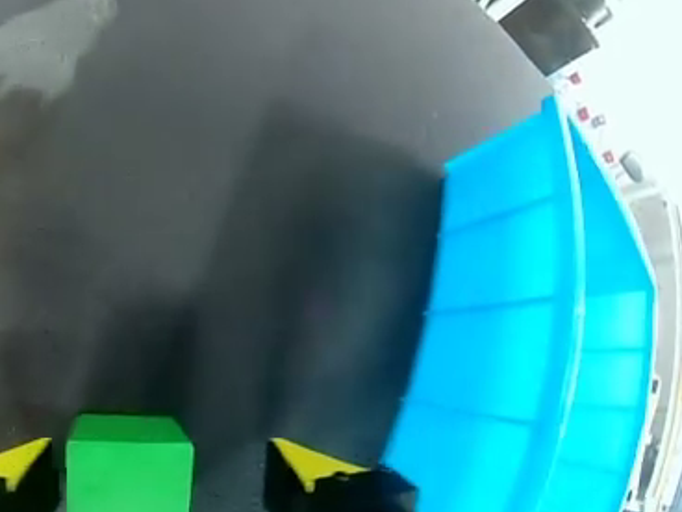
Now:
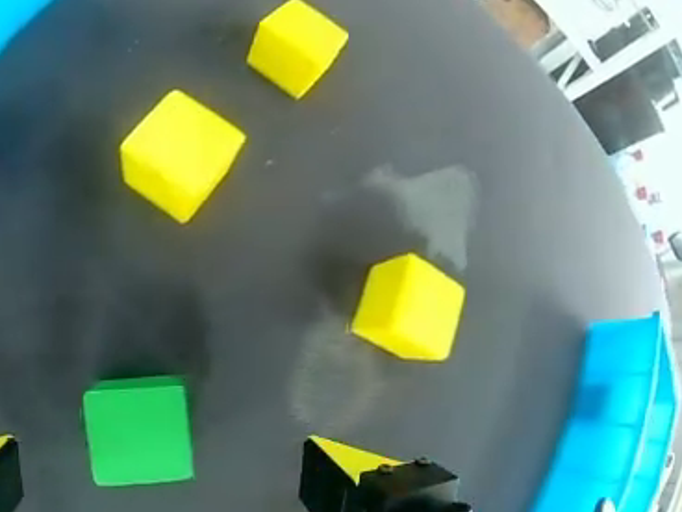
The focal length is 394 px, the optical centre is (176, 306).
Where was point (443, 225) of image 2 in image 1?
[32, 57]
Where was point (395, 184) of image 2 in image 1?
out of view
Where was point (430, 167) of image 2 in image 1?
[28, 7]
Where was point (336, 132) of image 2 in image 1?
out of view
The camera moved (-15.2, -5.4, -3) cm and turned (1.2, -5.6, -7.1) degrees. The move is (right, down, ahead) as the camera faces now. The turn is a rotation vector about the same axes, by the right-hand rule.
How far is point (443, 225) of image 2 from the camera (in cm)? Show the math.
In image 1: (32, 57)
Lens distortion: too large to triangulate
Depth by eye ≈ 14.7 cm
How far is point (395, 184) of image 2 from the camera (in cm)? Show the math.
In image 1: out of view, so can't triangulate
Depth by eye ≈ 14.7 cm
